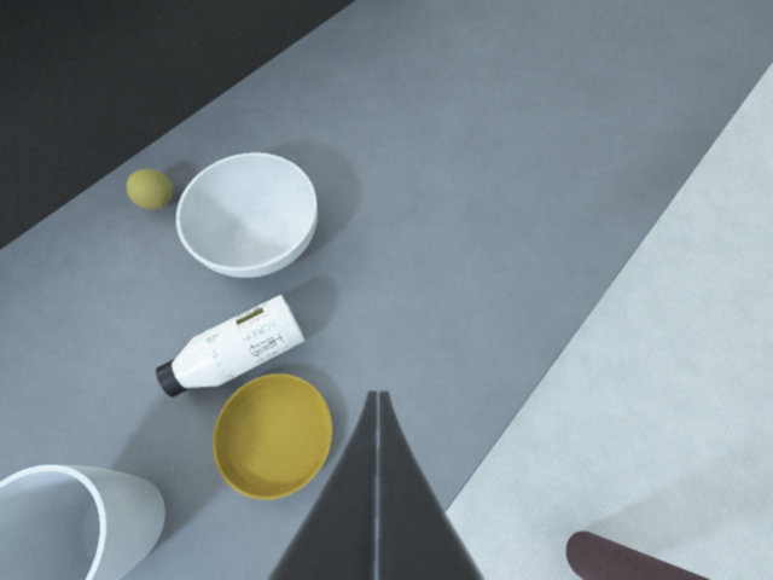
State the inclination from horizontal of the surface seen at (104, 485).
87°

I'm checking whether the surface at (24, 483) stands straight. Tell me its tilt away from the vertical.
3°

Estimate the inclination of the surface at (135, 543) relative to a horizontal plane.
83°

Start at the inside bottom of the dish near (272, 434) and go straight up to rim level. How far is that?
13 mm

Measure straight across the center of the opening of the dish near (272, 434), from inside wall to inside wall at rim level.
97 mm

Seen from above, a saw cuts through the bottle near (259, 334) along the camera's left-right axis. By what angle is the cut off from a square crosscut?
60°

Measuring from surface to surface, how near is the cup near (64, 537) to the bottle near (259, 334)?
63 mm

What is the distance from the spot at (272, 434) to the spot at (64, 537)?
167 mm

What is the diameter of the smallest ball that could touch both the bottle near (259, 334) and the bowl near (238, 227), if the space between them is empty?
24 mm

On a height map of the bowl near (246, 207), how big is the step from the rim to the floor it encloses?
51 mm

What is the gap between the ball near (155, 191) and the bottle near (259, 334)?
162 mm

